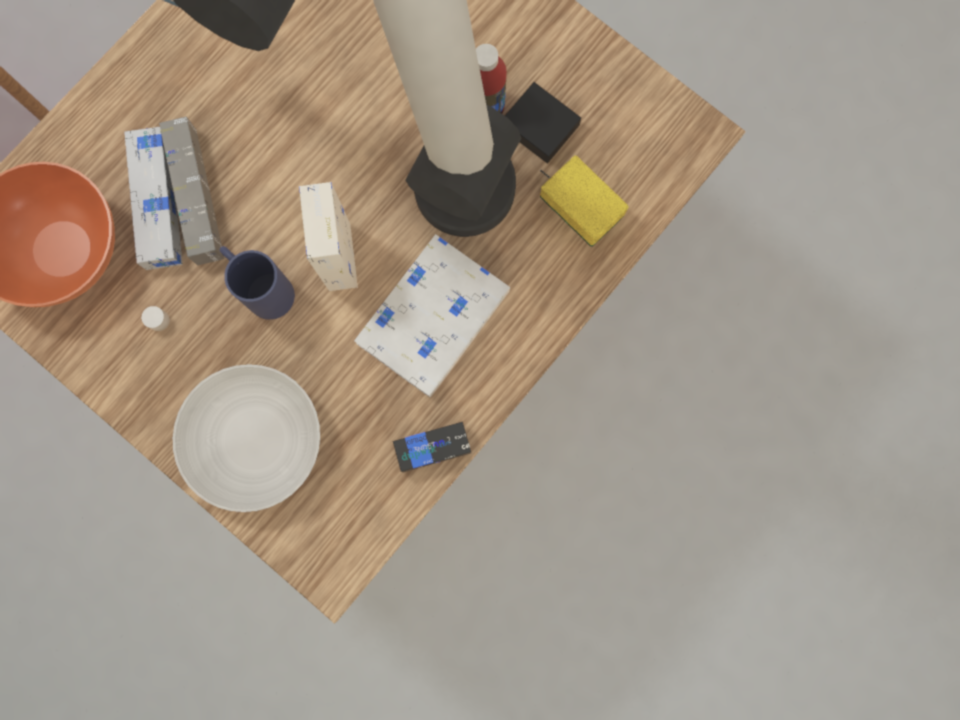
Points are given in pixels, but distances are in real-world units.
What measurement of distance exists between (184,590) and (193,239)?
98.8cm

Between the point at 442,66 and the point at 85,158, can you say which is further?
the point at 85,158

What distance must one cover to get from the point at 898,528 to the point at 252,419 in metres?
1.410

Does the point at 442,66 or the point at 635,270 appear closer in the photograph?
the point at 442,66

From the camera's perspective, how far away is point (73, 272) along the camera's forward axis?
128.6 cm

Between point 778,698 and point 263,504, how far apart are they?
1.253 meters

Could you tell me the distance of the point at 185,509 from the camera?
1.996 meters

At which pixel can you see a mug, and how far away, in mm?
(256, 281), 1284 mm

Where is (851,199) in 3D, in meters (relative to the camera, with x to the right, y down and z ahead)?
(0.819, -0.354, 2.100)

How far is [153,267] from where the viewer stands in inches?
50.51

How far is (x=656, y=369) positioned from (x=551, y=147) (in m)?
0.861

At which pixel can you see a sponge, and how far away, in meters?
(583, 200), 1.265 meters

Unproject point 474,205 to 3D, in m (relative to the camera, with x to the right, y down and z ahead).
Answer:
(-0.007, -0.188, 1.159)

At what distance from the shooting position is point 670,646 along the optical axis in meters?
1.952

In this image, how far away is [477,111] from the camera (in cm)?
102.3

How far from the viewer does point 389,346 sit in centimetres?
125.0

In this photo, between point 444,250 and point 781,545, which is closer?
point 444,250

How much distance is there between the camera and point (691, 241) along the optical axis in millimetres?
2086

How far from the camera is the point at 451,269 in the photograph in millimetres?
1266
